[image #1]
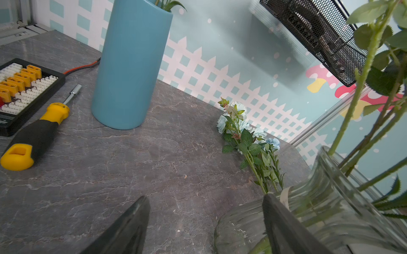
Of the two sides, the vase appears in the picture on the left.
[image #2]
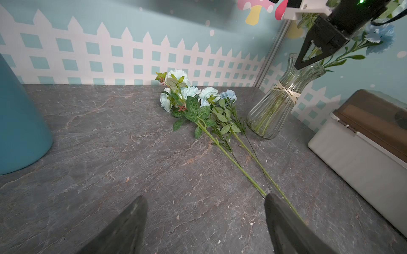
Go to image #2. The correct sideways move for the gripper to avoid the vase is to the left.
